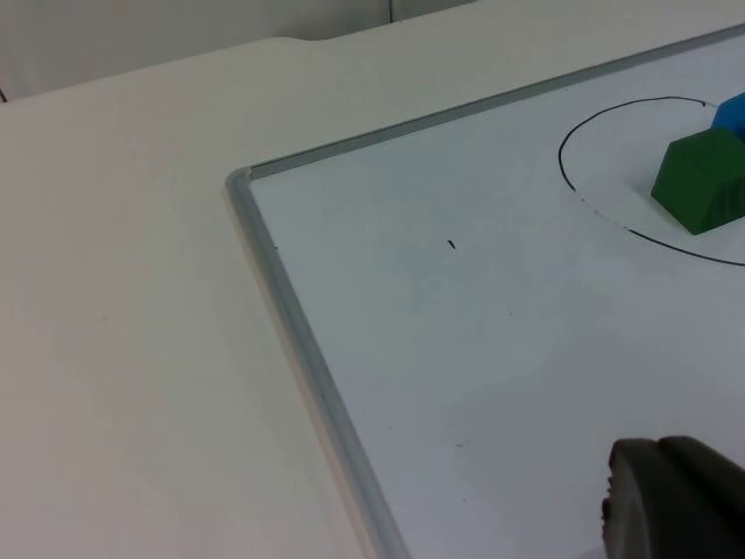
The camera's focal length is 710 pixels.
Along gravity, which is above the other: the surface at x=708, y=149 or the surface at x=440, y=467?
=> the surface at x=708, y=149
